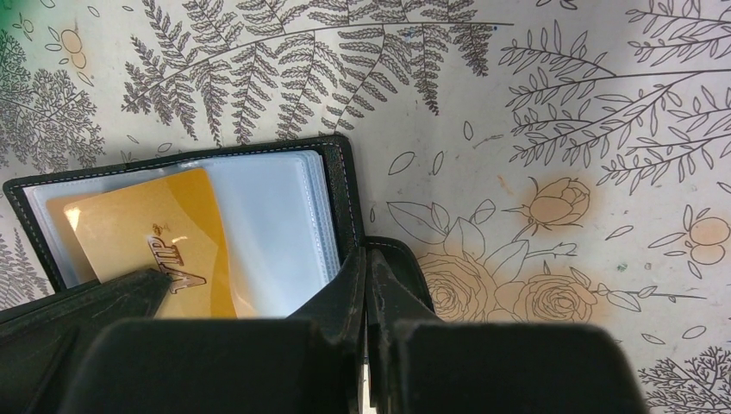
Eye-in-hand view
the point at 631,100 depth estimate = 11.0 cm
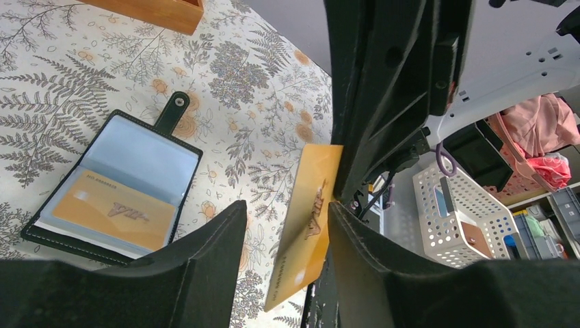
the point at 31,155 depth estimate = 25.2 cm
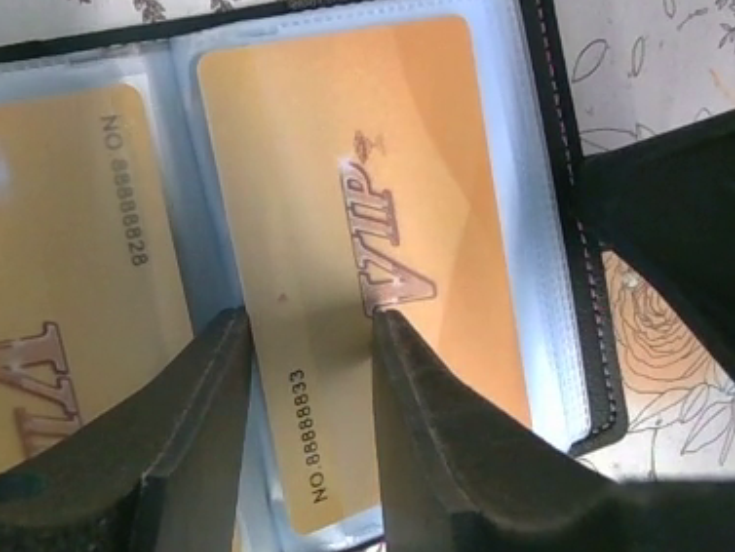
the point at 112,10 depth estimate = 14.0 cm
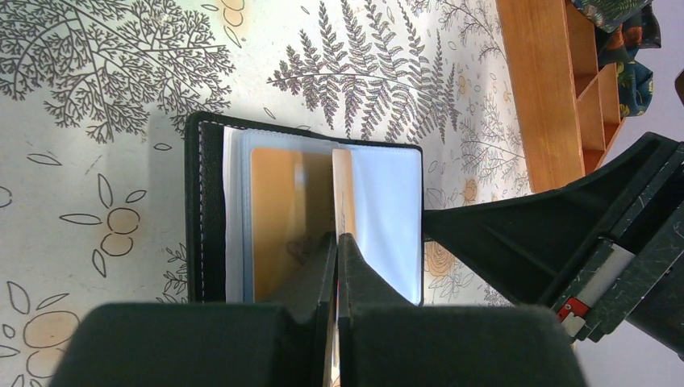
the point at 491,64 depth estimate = 29.4 cm
